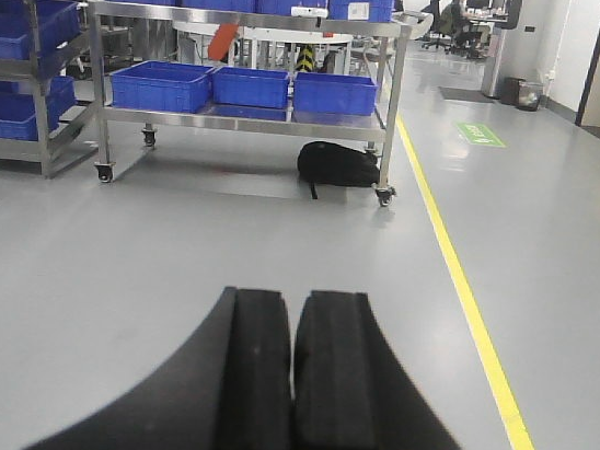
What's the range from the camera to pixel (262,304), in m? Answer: I'd say 0.10 m.
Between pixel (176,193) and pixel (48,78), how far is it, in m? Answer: I get 0.85 m.
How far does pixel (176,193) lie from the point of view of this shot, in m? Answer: It's roughly 2.64 m from the lens.
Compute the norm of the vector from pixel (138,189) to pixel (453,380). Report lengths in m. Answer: Estimated: 1.75 m.
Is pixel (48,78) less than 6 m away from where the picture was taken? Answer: Yes.
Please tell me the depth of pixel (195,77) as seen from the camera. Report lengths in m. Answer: Looks like 3.01 m.
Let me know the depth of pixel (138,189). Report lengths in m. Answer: It's roughly 2.64 m from the lens.
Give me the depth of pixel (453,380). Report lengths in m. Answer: 1.55 m or so.
